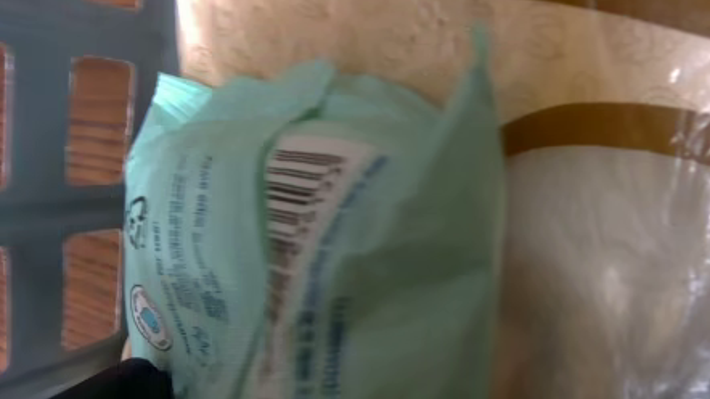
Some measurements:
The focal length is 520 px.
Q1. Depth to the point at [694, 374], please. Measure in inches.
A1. 2.8 in

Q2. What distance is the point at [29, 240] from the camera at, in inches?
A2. 4.0 in

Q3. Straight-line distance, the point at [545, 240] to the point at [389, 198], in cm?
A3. 2.5 cm

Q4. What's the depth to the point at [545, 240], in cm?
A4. 7.4 cm

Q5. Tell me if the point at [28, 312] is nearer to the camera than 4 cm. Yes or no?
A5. no

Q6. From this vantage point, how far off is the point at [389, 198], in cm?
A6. 6.9 cm

